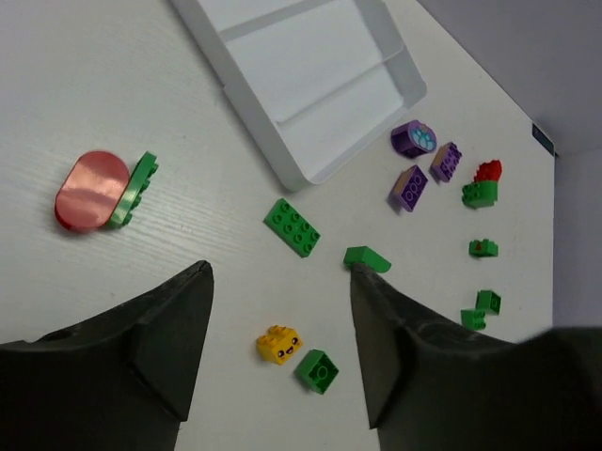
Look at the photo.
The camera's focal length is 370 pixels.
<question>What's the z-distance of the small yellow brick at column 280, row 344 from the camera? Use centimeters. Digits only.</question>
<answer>35.0</answer>
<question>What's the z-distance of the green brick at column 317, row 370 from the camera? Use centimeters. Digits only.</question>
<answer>38.1</answer>
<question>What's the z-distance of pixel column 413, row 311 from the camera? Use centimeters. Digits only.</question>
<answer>9.2</answer>
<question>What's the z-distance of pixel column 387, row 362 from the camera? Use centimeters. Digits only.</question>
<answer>8.7</answer>
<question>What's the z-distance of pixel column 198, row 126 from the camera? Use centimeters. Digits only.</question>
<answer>36.0</answer>
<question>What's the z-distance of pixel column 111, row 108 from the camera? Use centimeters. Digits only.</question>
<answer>31.6</answer>
